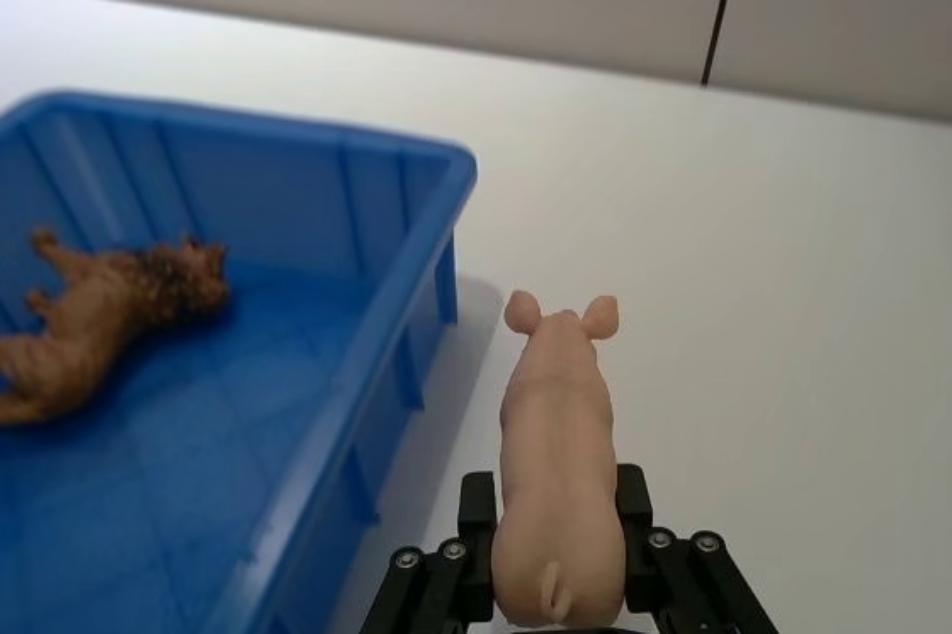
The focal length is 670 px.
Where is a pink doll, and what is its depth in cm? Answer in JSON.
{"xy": [556, 456], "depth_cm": 15.0}
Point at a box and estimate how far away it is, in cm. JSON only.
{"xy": [417, 279], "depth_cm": 19.7}
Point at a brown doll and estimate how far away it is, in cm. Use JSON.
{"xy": [104, 315], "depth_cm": 23.7}
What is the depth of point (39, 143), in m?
0.25
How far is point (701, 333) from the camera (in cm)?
28.4
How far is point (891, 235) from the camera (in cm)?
34.0
